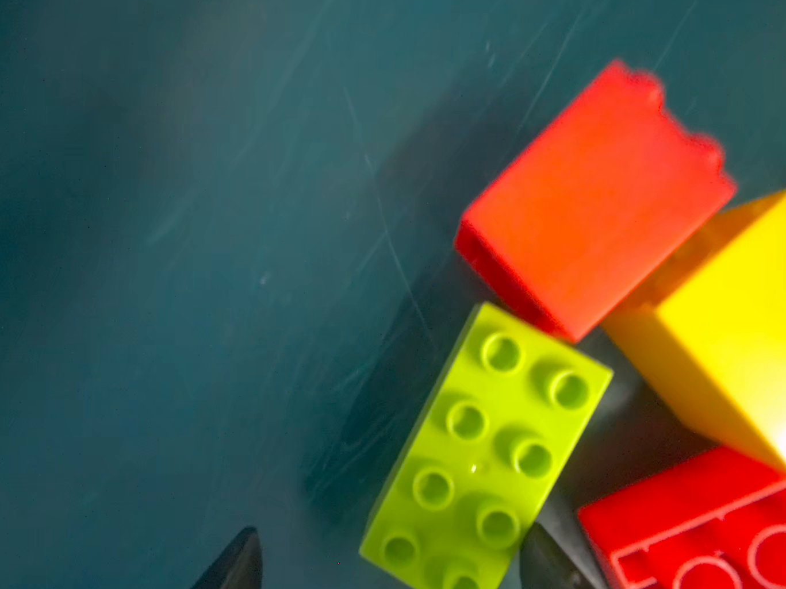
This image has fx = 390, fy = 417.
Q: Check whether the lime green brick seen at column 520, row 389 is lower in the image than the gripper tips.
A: no
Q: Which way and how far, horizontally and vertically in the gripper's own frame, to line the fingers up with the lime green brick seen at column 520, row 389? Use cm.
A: right: 2.9 centimetres and up: 3.6 centimetres
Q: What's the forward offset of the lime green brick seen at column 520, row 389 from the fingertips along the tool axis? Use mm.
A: 6 millimetres
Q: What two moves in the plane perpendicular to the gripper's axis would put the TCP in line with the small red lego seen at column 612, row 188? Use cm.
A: right: 4.2 centimetres and up: 7.4 centimetres
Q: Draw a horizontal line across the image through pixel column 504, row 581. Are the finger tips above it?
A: yes
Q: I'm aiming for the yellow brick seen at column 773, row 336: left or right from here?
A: right
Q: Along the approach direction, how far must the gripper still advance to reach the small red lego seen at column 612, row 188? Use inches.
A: 0.5 inches
